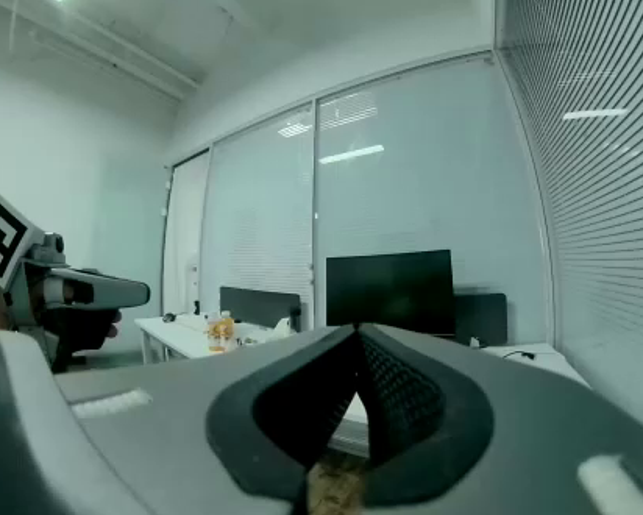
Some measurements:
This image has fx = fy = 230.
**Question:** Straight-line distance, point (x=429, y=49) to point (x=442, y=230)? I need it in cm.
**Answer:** 119.8

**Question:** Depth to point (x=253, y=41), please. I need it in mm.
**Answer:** 2091

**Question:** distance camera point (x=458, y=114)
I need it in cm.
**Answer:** 100.8

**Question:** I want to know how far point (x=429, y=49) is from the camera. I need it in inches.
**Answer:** 40.9

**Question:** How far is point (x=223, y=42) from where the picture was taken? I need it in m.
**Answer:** 2.312

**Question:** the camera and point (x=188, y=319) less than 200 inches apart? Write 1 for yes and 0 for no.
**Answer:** 1

